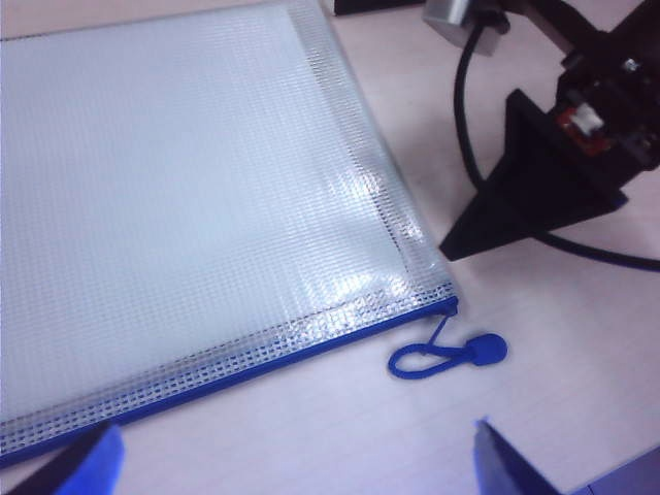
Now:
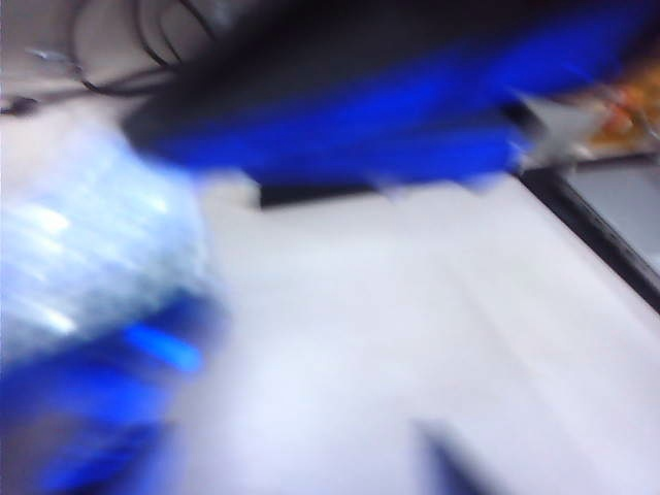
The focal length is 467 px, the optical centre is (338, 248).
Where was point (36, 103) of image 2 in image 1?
out of view
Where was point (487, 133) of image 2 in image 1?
moved
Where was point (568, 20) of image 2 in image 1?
out of view
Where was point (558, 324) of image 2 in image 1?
out of view
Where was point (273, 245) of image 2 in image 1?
[360, 61]
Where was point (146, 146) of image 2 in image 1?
moved
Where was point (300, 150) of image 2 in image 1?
moved
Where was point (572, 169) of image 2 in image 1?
out of view
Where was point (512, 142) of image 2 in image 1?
moved
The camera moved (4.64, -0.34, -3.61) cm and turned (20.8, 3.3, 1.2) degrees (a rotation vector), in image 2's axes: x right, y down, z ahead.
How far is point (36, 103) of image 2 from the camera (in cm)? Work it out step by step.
Same point in image 1: out of view, so can't triangulate
Estimated depth: about 46.4 cm
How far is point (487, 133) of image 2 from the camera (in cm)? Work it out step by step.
Same point in image 1: it moved, so can't triangulate
Estimated depth: about 9.5 cm
